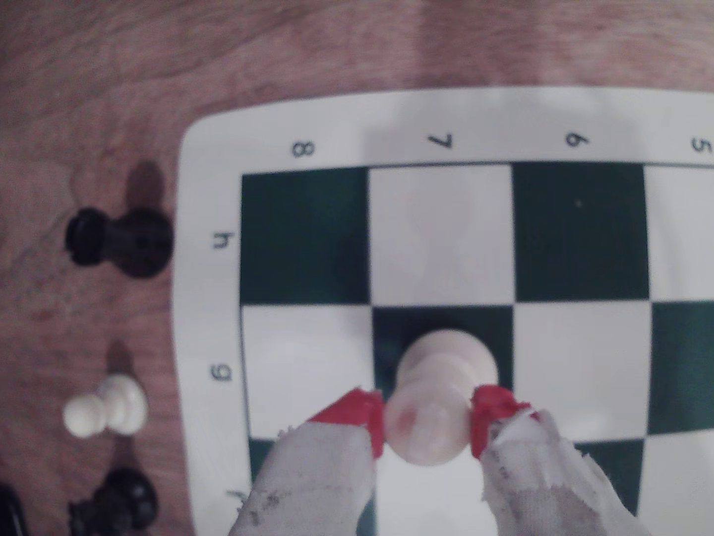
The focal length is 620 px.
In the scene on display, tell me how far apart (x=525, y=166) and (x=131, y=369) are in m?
0.132

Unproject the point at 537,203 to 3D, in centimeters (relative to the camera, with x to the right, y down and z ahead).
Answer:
(4.7, -1.7, 15.4)

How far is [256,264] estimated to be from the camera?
0.169 m

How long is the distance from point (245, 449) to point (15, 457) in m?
0.109

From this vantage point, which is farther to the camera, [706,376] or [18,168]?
[18,168]

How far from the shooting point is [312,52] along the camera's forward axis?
0.553 feet

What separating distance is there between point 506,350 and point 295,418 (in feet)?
0.199

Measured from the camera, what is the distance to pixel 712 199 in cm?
14.4

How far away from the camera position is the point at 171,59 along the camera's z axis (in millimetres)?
179

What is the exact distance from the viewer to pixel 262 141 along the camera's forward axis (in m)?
0.170

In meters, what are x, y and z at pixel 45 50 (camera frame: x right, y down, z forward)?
(-0.126, -0.086, 0.193)

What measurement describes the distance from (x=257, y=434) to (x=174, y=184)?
0.078m

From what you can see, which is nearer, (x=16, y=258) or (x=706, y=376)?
(x=706, y=376)

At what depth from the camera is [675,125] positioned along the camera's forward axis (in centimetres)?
14.7

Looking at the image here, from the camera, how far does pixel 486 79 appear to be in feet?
0.519

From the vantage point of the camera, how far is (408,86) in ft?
0.533

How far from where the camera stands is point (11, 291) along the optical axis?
19.1 cm

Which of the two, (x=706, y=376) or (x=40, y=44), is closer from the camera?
(x=706, y=376)

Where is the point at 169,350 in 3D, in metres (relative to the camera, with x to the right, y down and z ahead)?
(-0.057, 0.024, 0.175)

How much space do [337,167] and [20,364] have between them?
139 mm

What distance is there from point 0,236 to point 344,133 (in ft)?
0.461
